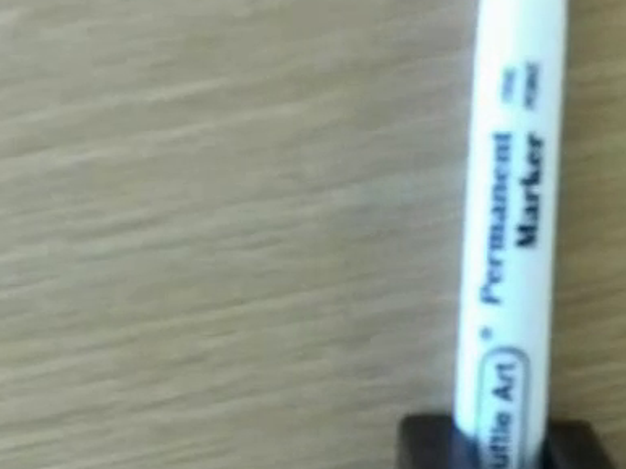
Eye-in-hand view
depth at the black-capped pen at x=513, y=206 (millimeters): 151
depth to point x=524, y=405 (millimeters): 154
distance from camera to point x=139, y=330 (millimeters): 164
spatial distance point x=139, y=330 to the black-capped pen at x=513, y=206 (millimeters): 54
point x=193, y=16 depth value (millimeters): 158
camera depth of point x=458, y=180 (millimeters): 162
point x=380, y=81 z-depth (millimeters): 159
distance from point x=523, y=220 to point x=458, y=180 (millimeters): 14
